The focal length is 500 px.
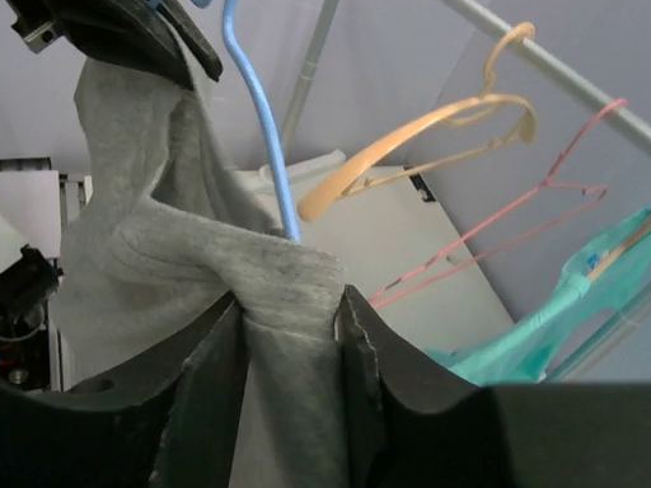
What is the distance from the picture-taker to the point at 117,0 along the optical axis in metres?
0.213

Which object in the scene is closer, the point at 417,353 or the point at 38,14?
the point at 417,353

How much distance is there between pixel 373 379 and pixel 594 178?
0.797 metres

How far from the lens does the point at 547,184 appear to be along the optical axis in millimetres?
824

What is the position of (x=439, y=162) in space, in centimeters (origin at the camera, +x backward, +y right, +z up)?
(-103.6, 23.6, 17.0)

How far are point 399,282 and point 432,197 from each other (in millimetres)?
277

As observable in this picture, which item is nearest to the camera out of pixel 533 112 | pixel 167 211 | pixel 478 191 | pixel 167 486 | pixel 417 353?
pixel 167 486

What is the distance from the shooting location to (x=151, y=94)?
0.249 meters

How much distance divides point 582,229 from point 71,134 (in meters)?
0.847

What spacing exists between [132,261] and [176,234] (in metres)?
0.030

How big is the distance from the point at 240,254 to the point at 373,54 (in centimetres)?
84.4

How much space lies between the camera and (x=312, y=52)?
749mm

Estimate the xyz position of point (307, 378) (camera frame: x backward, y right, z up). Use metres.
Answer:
(-0.122, -0.005, -0.033)

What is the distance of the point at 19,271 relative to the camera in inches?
21.74

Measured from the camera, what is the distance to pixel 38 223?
0.760 metres

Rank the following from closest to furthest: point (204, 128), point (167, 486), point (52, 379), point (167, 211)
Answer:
point (167, 486) → point (167, 211) → point (204, 128) → point (52, 379)

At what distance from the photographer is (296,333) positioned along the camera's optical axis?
124 mm

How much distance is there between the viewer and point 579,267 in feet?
1.632

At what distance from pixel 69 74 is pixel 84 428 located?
32.87 inches

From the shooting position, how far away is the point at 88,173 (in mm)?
889

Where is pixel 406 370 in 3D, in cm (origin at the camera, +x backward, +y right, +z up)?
(-8.4, 1.4, -2.1)

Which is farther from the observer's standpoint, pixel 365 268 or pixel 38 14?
pixel 365 268
